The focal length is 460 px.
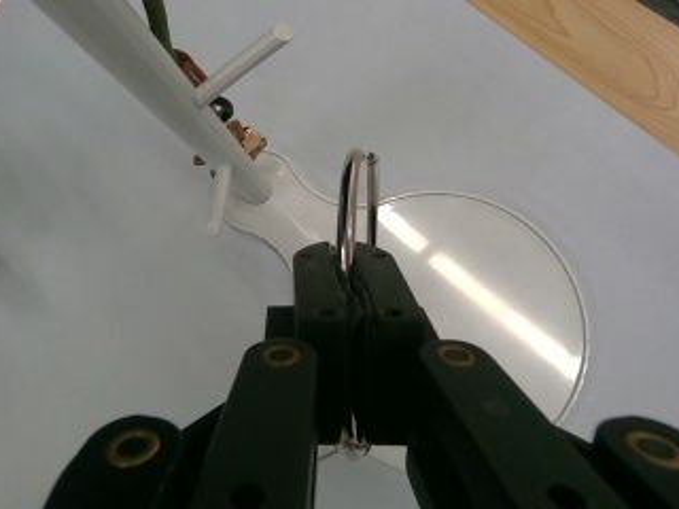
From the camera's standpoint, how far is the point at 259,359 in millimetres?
71

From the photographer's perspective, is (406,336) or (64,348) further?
(64,348)

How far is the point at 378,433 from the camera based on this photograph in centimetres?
8.3

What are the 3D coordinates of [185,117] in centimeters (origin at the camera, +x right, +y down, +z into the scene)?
(-6.4, -5.7, 18.7)

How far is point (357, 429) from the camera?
3.41 inches

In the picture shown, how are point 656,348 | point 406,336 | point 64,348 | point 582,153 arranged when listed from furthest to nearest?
point 64,348 → point 582,153 → point 656,348 → point 406,336

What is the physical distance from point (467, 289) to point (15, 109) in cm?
37.6

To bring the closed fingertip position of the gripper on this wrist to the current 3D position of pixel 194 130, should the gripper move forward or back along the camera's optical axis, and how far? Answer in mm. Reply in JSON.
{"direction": "forward", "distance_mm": 86}

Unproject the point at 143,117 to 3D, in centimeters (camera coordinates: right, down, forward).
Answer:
(-15.0, -10.5, 34.0)

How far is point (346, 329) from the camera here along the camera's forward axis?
3.25 inches

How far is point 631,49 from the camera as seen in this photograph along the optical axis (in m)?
0.329

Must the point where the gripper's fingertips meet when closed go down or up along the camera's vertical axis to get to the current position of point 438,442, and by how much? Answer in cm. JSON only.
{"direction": "down", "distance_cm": 2.1}

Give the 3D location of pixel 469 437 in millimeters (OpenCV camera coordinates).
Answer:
(16, 22, 57)

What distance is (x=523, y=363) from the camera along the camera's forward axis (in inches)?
10.76

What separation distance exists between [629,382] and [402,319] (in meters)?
0.257

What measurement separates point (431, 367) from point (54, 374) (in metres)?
0.338

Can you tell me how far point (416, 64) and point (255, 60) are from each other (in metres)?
0.188

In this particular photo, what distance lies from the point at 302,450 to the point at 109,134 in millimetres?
355

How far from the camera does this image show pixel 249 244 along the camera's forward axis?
31.5 centimetres

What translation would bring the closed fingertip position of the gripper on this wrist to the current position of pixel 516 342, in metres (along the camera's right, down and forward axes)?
(0.102, 0.044, 0.163)

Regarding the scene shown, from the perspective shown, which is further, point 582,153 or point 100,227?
point 100,227

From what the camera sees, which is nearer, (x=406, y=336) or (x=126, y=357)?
(x=406, y=336)

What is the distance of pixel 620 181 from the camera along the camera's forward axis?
29.4 centimetres

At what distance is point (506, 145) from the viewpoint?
0.305 meters

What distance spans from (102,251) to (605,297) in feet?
1.100

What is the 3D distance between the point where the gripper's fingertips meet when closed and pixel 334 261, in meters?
0.005

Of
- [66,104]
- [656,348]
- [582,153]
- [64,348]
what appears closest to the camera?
[656,348]
